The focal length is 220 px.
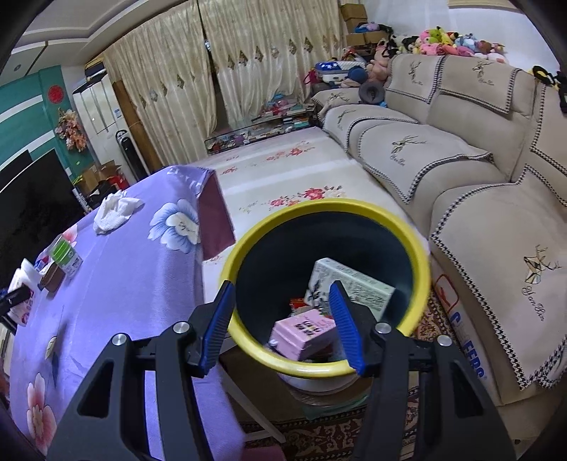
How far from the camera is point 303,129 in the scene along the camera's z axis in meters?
2.19

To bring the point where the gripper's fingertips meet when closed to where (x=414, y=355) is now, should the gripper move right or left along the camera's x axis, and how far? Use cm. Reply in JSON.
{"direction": "right", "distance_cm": 4.8}

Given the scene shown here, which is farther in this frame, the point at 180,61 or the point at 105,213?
the point at 180,61

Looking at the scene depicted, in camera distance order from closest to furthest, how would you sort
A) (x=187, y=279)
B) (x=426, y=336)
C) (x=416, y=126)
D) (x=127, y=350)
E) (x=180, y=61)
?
(x=127, y=350) → (x=187, y=279) → (x=426, y=336) → (x=416, y=126) → (x=180, y=61)

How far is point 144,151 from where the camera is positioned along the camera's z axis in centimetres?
223.1

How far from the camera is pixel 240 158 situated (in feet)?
6.37

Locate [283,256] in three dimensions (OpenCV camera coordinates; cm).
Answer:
(0.3, 3.7, 32.4)

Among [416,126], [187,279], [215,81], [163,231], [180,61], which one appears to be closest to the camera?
[187,279]

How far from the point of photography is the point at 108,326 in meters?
0.16

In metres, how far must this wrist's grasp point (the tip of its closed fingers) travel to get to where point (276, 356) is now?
0.08

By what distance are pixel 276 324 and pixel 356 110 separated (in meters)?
1.60

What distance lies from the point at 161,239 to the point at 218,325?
8.52 inches

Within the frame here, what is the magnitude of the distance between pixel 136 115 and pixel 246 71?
1.53m

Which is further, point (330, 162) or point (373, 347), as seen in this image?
point (330, 162)

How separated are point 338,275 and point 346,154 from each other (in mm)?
1413

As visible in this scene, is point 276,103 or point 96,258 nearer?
point 96,258

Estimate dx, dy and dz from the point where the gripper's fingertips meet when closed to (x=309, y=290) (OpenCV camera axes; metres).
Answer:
(0.040, 0.050, 0.185)

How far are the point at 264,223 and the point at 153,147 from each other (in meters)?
2.95

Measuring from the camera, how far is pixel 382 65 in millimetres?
1422

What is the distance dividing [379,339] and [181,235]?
27.0cm

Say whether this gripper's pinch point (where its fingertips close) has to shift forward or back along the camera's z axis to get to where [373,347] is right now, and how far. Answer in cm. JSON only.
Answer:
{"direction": "back", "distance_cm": 6.2}

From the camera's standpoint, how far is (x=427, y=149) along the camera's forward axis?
717 millimetres

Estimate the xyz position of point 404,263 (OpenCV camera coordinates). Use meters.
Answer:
(0.143, 0.037, 0.225)

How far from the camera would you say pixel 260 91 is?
7.450 ft

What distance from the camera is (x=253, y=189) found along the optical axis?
1.39 metres

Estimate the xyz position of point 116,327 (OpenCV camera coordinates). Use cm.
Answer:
(-17.2, 9.9, 16.2)

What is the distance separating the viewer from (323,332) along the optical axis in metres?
0.25
